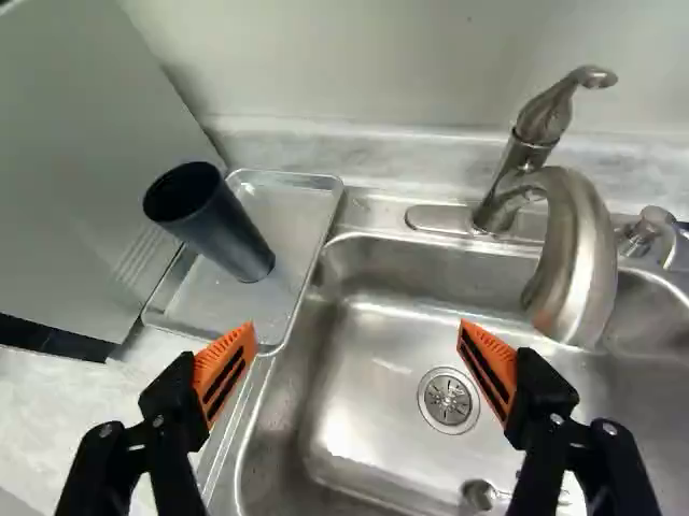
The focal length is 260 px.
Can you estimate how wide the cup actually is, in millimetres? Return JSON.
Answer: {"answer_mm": 78}
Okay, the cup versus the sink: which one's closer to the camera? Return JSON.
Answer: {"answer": "cup"}
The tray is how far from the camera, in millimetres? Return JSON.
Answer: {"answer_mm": 463}
